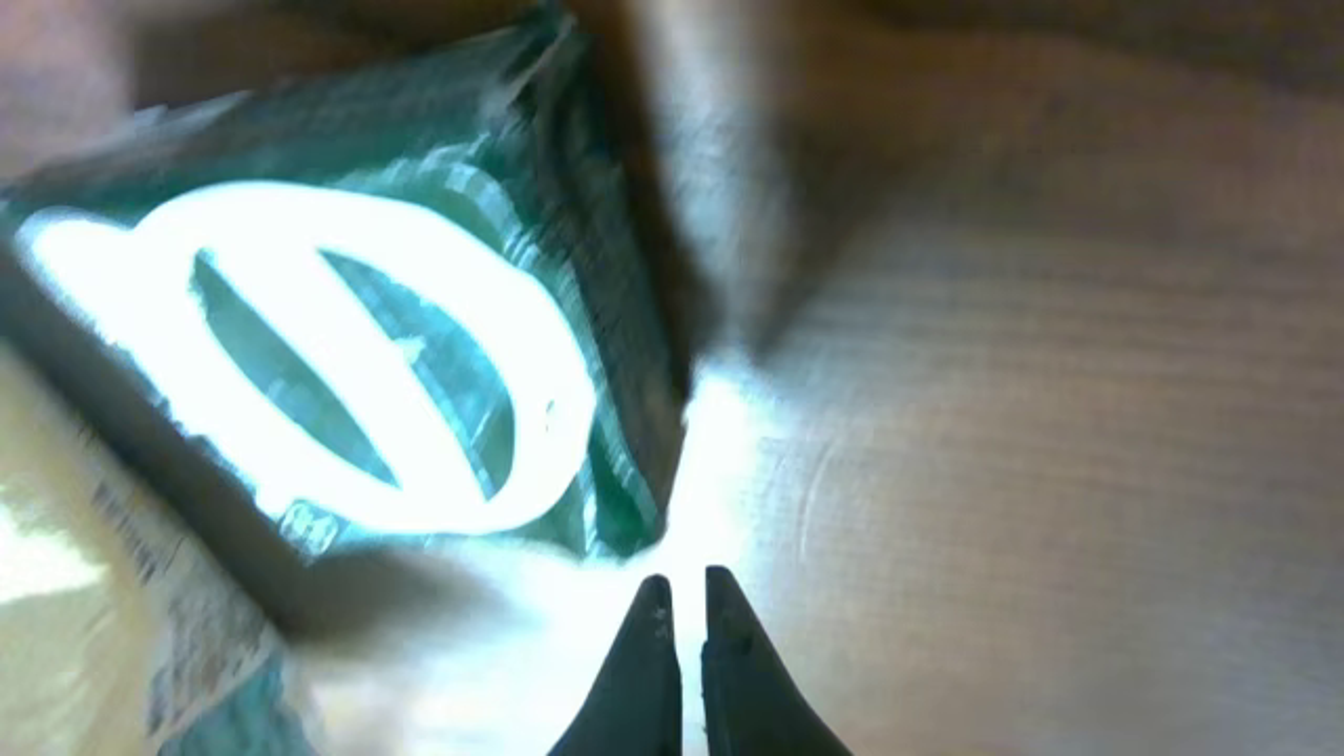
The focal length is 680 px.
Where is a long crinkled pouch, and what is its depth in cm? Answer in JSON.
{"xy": [339, 253], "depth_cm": 6.6}
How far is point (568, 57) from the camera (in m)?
0.072
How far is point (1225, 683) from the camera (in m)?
0.150
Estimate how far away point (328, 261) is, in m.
0.066
